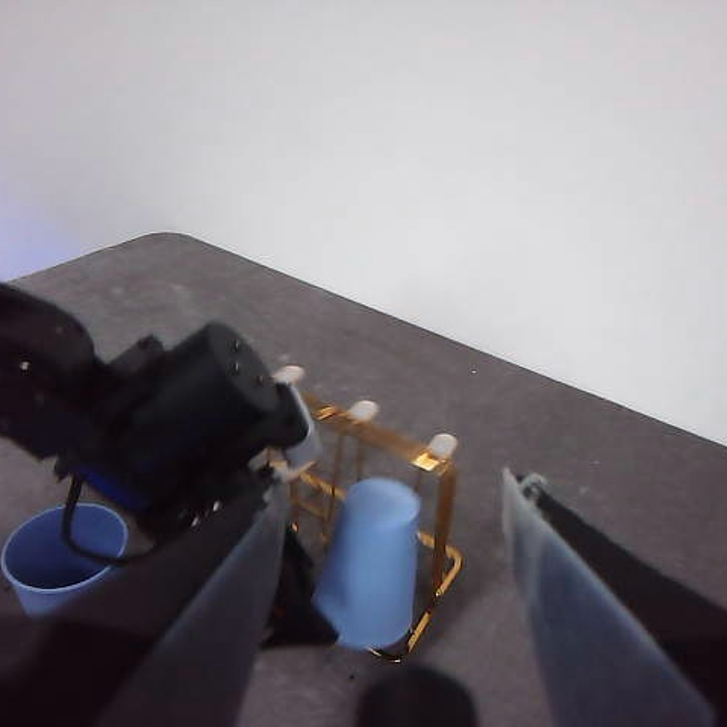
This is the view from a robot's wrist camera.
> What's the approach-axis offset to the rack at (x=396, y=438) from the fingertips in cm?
About 36.6 cm.
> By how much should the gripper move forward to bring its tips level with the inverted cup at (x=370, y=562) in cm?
About 30.8 cm.
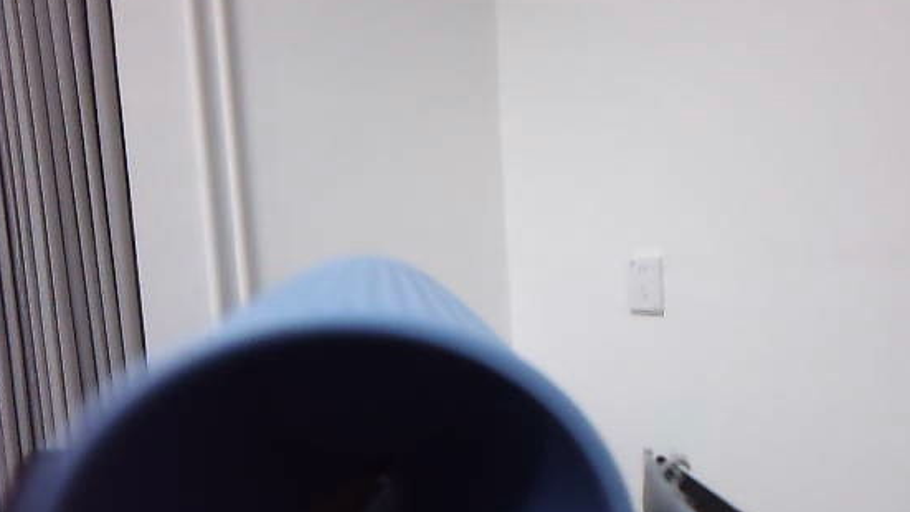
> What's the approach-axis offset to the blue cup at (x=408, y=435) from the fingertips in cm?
About 5.0 cm.
